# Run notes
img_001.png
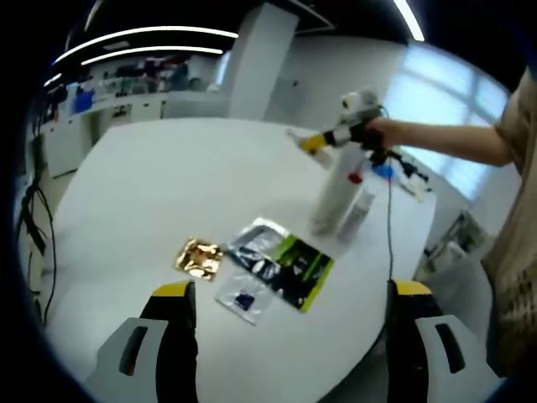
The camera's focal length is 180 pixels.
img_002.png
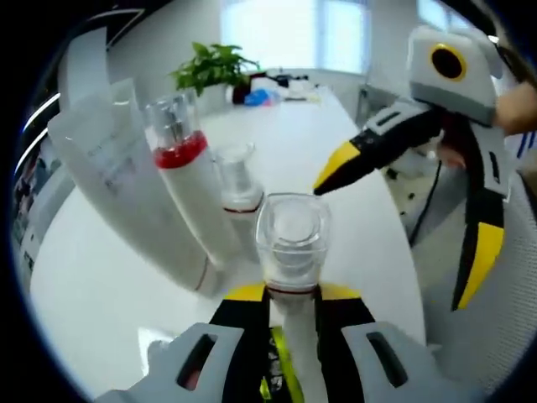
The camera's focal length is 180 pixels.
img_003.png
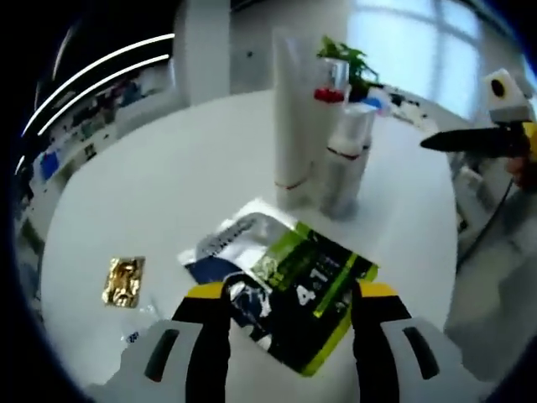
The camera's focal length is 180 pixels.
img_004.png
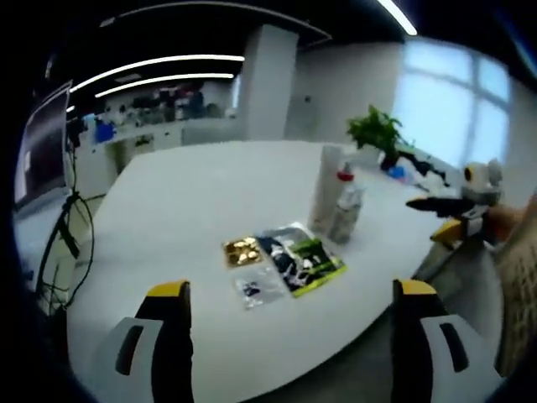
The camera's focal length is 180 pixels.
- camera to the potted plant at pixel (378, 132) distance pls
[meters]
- 0.82 m, roughly.
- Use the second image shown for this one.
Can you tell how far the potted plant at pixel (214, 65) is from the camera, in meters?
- The potted plant at pixel (214, 65) sits about 0.55 m away.
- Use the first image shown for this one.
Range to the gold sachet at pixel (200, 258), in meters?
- About 0.23 m.
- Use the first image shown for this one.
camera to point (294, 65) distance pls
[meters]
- Roughly 2.56 m from the viewpoint.
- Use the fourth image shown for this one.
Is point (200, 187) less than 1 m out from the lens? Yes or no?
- yes
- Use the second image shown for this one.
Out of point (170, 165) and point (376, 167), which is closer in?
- Going with point (170, 165).
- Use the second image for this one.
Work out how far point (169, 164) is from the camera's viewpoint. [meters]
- I'd say 0.10 m.
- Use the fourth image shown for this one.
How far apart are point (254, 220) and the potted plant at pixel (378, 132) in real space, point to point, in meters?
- Straight line: 0.84 m.
